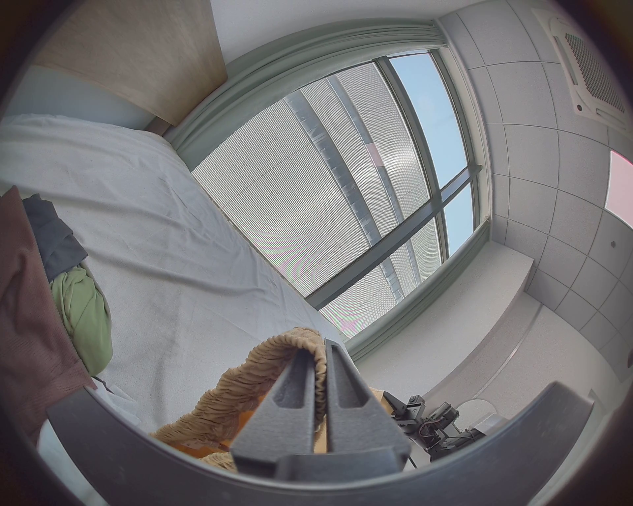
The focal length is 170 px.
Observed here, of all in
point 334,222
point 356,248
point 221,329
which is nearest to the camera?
point 221,329

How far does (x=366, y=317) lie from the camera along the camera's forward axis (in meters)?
1.704

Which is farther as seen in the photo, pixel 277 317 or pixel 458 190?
pixel 458 190

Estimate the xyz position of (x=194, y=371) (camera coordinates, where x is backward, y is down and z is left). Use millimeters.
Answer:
(-216, 205, 209)

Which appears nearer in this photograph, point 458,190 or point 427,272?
point 458,190

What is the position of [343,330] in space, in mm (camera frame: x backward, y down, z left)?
(-1668, 812, -291)

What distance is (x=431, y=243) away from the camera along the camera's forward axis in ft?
5.577

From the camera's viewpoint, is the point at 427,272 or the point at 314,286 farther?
the point at 427,272

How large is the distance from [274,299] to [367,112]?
56.01 inches

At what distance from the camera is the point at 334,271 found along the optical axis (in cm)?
146.7

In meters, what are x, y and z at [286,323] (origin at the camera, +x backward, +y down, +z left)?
(-0.712, 0.308, 0.129)

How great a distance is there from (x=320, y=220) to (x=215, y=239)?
0.765 metres

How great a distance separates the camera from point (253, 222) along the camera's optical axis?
1064mm

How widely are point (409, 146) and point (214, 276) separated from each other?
1710 mm

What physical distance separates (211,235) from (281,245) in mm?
611

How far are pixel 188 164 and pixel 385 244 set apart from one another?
156.8 cm

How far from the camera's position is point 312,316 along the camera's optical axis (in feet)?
3.751

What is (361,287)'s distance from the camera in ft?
5.000

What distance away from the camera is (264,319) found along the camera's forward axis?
568 mm

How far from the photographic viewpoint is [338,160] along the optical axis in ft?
3.602

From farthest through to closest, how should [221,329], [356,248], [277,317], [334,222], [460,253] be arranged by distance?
1. [460,253]
2. [356,248]
3. [334,222]
4. [277,317]
5. [221,329]

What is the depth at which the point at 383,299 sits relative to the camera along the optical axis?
1698 mm

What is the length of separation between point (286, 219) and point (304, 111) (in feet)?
2.401
